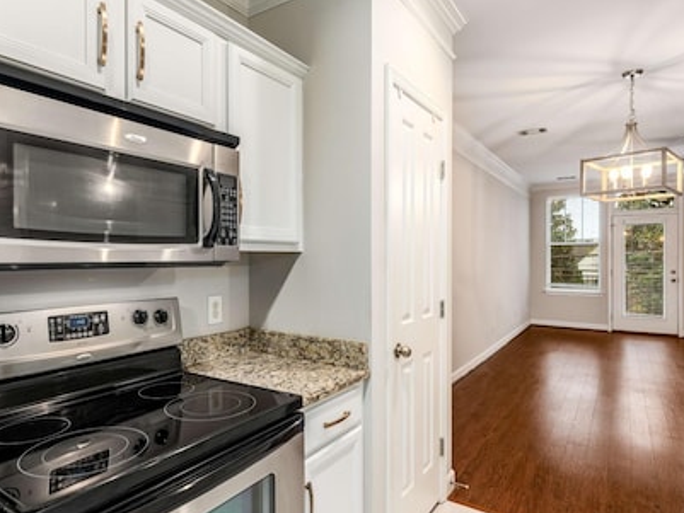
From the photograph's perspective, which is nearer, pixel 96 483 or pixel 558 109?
pixel 96 483

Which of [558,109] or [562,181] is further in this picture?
[562,181]

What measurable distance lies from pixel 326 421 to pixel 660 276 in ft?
25.5

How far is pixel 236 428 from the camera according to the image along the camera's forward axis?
1.15m

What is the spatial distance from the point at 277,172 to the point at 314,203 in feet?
0.65

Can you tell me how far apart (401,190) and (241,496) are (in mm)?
1322

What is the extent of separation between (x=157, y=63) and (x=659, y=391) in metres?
5.13

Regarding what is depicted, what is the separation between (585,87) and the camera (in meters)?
3.69

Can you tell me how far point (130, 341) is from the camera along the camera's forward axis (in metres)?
1.51

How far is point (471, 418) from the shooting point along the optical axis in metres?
3.85

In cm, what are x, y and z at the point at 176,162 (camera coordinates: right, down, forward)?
(-49, -27, 136)

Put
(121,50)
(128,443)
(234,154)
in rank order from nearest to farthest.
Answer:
(128,443)
(121,50)
(234,154)

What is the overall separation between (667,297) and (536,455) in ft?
18.9

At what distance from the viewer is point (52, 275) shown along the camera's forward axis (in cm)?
138

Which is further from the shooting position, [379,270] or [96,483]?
[379,270]

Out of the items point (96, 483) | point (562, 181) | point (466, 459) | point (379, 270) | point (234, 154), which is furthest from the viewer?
point (562, 181)

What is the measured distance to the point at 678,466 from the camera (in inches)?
119

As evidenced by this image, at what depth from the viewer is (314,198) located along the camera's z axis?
6.26 ft

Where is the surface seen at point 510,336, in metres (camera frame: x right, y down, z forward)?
(2.53, 1.21, 7.25)

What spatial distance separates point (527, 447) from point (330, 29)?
2904mm

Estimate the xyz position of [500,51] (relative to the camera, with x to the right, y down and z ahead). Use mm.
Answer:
(991, -1289, 3046)

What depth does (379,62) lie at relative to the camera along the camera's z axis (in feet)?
6.06

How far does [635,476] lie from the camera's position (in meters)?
2.86
